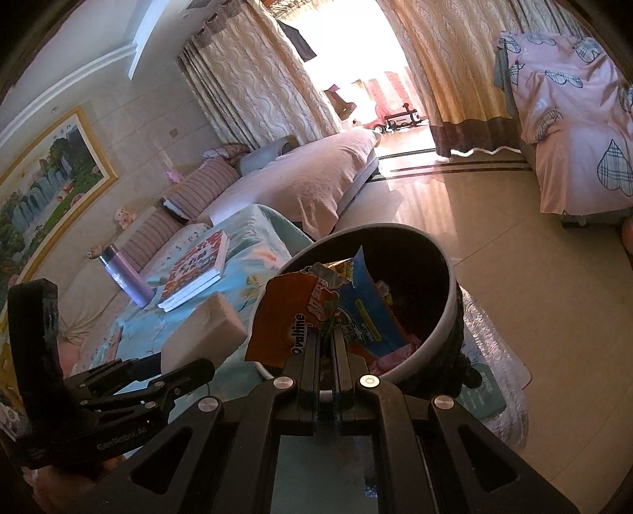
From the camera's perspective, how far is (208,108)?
2085mm

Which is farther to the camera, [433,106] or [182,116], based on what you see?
[182,116]

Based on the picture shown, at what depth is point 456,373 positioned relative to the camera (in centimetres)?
16.2

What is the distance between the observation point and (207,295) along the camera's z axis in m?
0.39

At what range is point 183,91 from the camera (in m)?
1.91

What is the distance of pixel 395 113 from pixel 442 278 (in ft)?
10.70

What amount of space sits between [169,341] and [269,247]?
0.31 m

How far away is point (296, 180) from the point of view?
1.16m

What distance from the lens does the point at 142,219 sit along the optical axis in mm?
1754

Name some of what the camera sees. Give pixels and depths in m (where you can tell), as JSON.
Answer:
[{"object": "framed landscape painting", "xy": [47, 182]}, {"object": "lilac flask", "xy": [126, 274], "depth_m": 0.484}]

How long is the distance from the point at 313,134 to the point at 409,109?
1.53 meters

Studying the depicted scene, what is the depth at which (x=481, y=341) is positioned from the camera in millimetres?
386

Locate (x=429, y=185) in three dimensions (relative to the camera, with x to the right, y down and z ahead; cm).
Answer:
(64.9, -51.7, 129.5)

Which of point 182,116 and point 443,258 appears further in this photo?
point 182,116

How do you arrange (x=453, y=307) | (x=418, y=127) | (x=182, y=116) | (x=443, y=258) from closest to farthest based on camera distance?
1. (x=453, y=307)
2. (x=443, y=258)
3. (x=182, y=116)
4. (x=418, y=127)

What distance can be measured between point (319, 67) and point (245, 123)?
4.487ft

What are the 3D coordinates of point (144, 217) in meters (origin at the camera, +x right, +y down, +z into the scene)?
(-1.627, -0.500, 1.776)

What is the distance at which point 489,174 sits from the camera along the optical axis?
1.11 m
